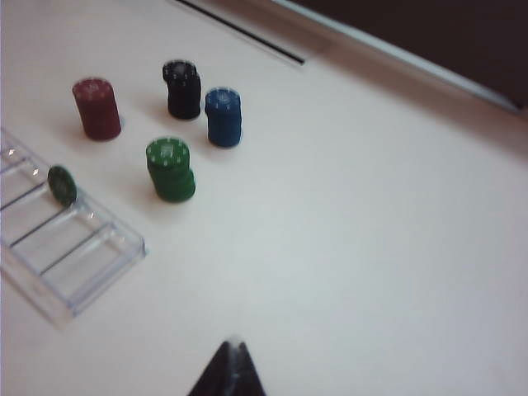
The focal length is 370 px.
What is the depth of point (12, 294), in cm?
29.8
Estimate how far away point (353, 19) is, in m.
0.625
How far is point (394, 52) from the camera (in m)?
0.645
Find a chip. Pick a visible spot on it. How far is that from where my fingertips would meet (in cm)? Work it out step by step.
Where the fingertips would meet: at (233, 342), depth ≈ 9.6 cm
Chip: at (62, 185), depth ≈ 34.5 cm
Ahead = object depth − fingertip depth = 34.5 − 9.6 = 24.9 cm
Right of the fingertips ≈ -18.0 cm
Down from the fingertips ≈ -4.8 cm
Total distance = √(ahead² + right² + down²) = √(24.9² + (-18.0)² + (-4.8)²) = 31.1 cm
